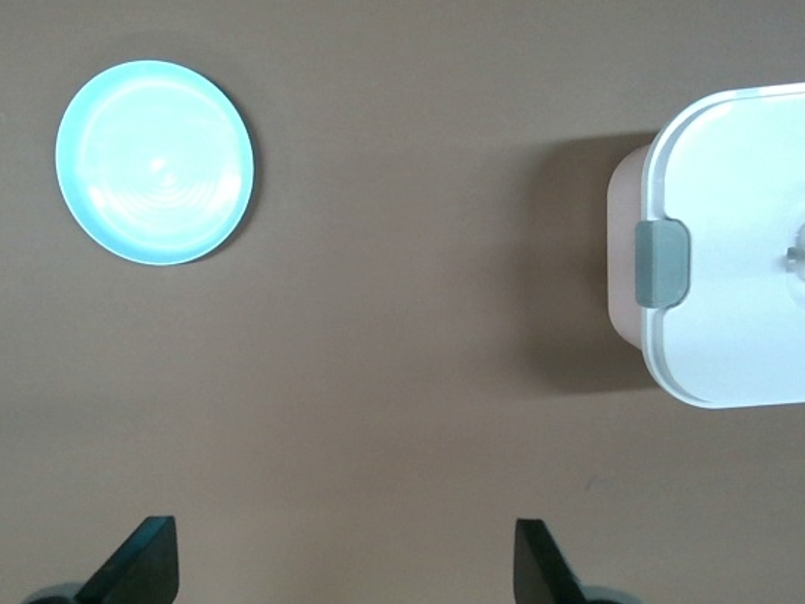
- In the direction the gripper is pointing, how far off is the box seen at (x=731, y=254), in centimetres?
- 26.7 cm or so.
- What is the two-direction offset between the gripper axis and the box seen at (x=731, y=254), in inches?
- The gripper should go 10.6 in to the right and 3.9 in up.
